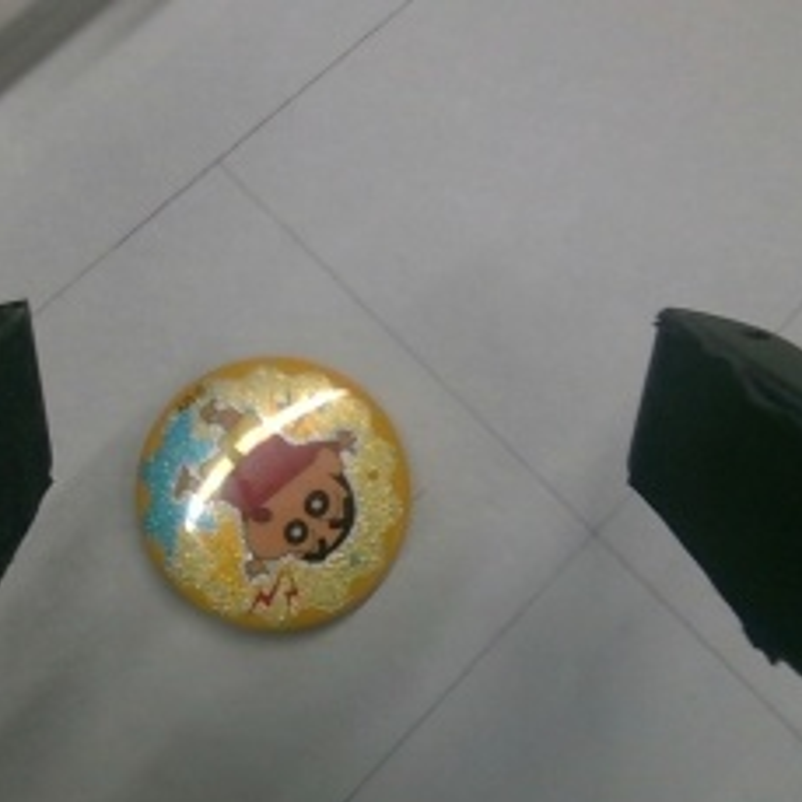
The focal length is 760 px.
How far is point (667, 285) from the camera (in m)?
0.14
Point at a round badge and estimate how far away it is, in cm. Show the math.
Pixel: (271, 481)
Edges: (138, 493), (408, 493)
Apparent span = 408 - 138 = 270 px
True span ≈ 4.3 cm
Distance from the camera = focal length * true span / apparent span = 760 * 4.3 / 270 = 12.1 cm
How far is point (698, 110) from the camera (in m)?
0.14
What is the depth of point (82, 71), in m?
0.14
